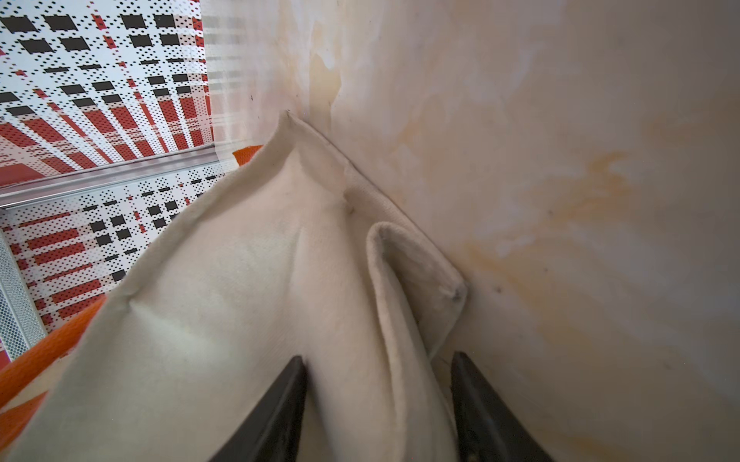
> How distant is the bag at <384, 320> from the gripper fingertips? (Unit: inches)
1.0
